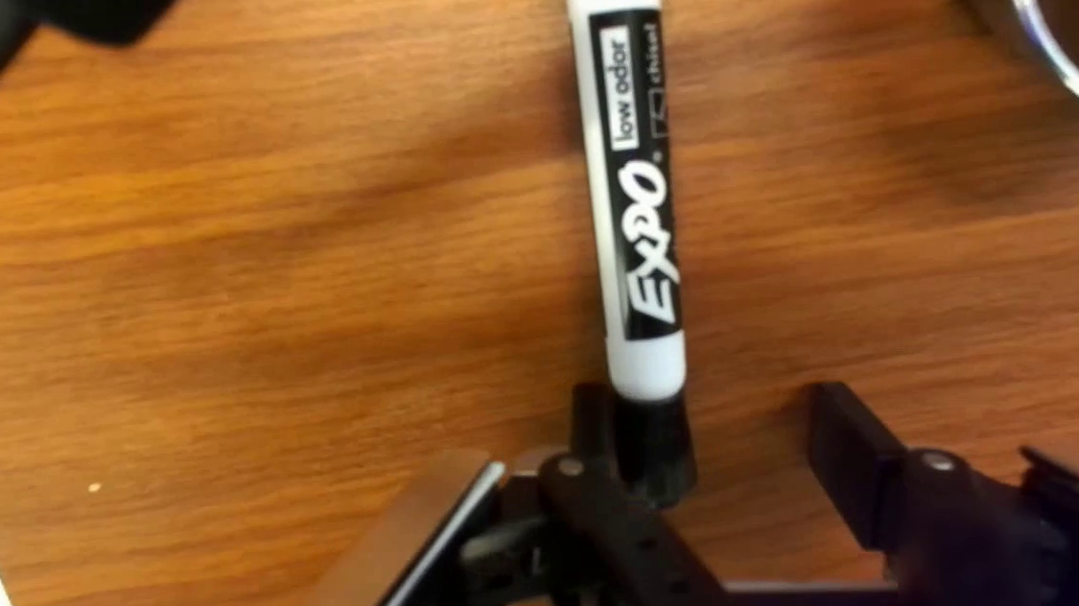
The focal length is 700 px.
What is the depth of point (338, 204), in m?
0.151
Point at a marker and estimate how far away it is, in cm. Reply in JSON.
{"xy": [658, 367], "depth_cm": 15.0}
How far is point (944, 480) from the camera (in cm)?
11.3
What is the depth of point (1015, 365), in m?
0.164
